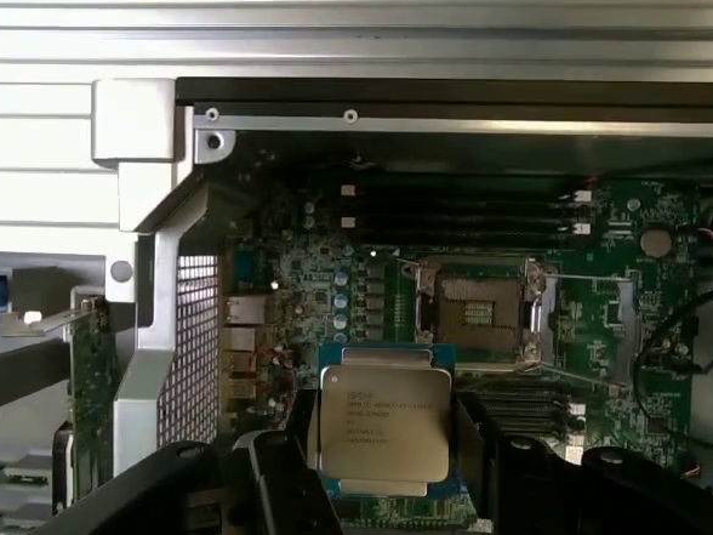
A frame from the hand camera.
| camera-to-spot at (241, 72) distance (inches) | 13.3 |
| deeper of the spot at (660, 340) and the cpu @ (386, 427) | spot at (660, 340) |
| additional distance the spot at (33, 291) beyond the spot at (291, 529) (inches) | 9.9 |
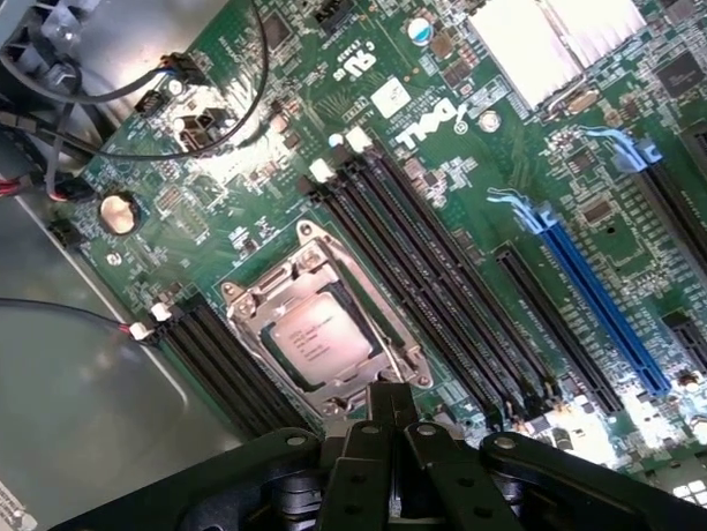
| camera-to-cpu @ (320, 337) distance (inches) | 8.8 |
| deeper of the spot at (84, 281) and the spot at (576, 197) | spot at (84, 281) |
